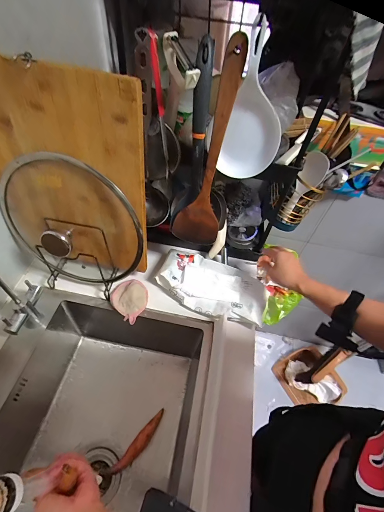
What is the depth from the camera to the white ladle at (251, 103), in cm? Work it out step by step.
Edges: (265, 17), (225, 175)
Physical size across the view ≈ 27.4 cm
Apparent size = √((265 − 225)² + (175 − 17)²) = 163 px
Focal length ≈ 270 px
Depth = focal length × physical size ÷ apparent size = 270 × 27.4 ÷ 163 = 45.4 cm
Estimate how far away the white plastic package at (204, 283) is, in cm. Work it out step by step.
Edges: (159, 268), (264, 308)
Physical size across the view ≈ 28.2 cm
Apparent size = √((264 − 159)² + (308 − 268)²) = 112 px
Depth = focal length × physical size ÷ apparent size = 270 × 28.2 ÷ 112 = 68.0 cm
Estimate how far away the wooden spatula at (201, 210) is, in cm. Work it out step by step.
Edges: (246, 37), (183, 241)
Physical size across the view ≈ 40.2 cm
Apparent size = √((246 − 183)² + (241 − 37)²) = 214 px
Depth = focal length × physical size ÷ apparent size = 270 × 40.2 ÷ 214 = 50.7 cm
